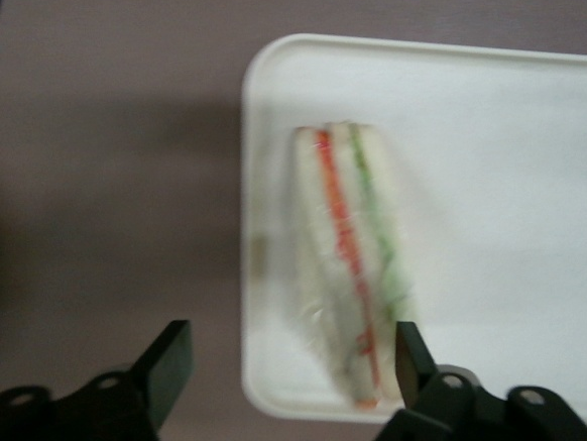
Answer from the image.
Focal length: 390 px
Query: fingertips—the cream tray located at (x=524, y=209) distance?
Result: roughly 17.7 cm
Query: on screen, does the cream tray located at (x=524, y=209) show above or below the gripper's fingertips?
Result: above
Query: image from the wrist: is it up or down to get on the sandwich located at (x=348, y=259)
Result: up
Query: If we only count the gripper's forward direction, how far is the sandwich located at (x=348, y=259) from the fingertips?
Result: roughly 2.9 cm
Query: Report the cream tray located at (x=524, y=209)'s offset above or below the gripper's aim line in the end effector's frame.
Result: 3.3 cm up
